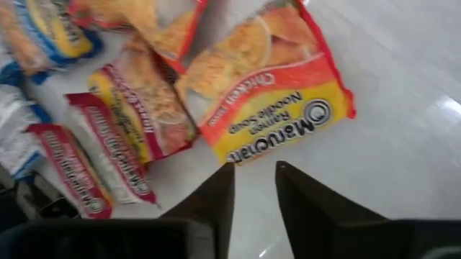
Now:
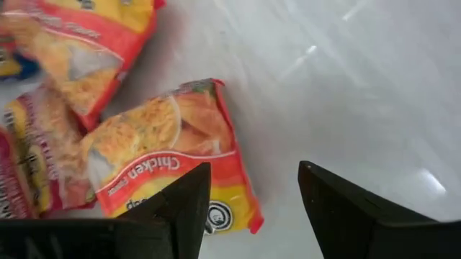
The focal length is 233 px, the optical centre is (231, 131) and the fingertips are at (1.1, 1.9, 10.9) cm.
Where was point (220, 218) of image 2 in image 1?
[320, 113]
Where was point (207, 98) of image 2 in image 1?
[290, 10]
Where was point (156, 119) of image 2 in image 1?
[245, 43]
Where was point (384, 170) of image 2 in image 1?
out of view
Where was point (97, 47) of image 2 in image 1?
out of view
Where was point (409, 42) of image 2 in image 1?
out of view
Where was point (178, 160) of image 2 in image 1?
[271, 75]
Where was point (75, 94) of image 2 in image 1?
[164, 42]
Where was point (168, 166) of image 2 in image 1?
[263, 83]
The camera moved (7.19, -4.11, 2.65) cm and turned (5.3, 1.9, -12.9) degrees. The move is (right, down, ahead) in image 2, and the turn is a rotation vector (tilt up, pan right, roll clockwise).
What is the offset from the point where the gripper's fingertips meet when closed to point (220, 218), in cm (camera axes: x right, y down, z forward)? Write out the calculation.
Same point in image 1: (320, 113)
Lens distortion: small
With the camera's turn undone = (320, 113) rotated by (-5.3, -1.9, 12.9) degrees = (311, 154)
Disparity in x = 311 - 220 = 91 px
Pixels from centre = 311 - 231 = 80 px
Depth = (focal length · move right - pixels from centre · move ahead) / disparity = (233 · 7.19 - 80 · 2.65) / 91 = (1675.27 - 212) / 91 = 1463.27 / 91 = 16.1 cm
Right of the camera = (x - centre x) · depth / focal length = (220 - 231) · 16.1 / 233 = -0.8 cm
Down from the camera = (y - centre y) · depth / focal length = (218 - 131) · 16.1 / 233 = 6.0 cm
From the fingertips = (right, down, depth) - fingertips = (-0.8, 6.0, 16.1) - (1.1, 1.9, 10.9) = (-1.9, 4.1, 5.2) cm
Would the fingertips close on that exact spot? no
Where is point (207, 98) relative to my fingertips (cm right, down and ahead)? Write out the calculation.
Same point in image 1: (290, 10)
Lens distortion: small
With the camera's turn undone = (290, 10) rotated by (-5.3, -1.9, 12.9) degrees = (302, 51)
Disparity in x = 302 - 207 = 95 px
Pixels from centre = 302 - 231 = 71 px
Depth = (focal length · move right - pixels from centre · move ahead) / disparity = (233 · 7.19 - 71 · 2.65) / 95 = (1675.27 - 188.15) / 95 = 1487.12 / 95 = 15.7 cm
Right of the camera = (x - centre x) · depth / focal length = (207 - 231) · 15.7 / 233 = -1.6 cm
Down from the camera = (y - centre y) · depth / focal length = (98 - 131) · 15.7 / 233 = -2.2 cm
From the fingertips = (right, down, depth) - fingertips = (-1.6, -2.2, 15.7) - (1.1, 1.9, 10.9) = (-2.7, -4.1, 4.8) cm
Would the fingertips close on that exact spot? no
